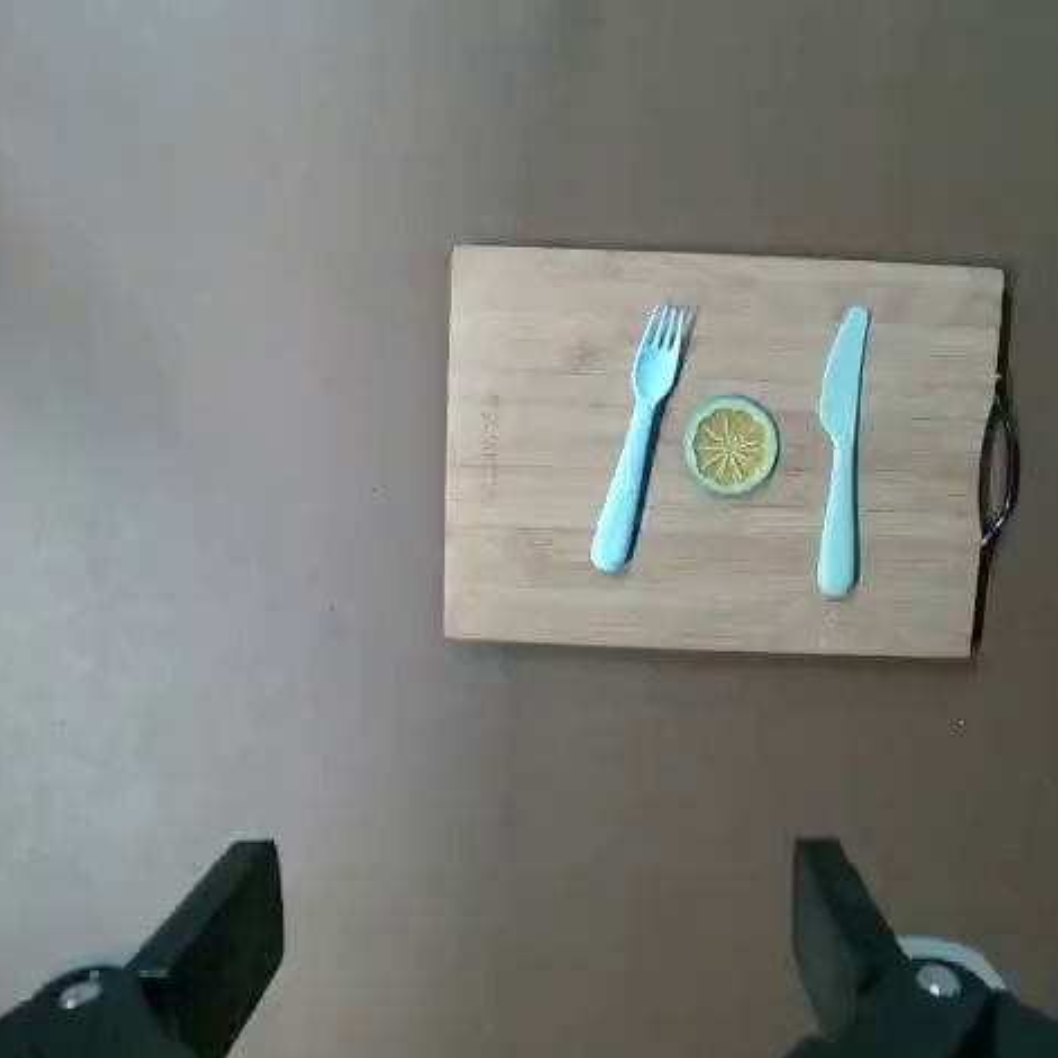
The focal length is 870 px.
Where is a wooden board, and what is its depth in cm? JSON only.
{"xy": [520, 564], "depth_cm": 54.7}
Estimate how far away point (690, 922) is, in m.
0.582
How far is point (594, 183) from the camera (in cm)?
52.9
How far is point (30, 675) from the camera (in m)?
0.571
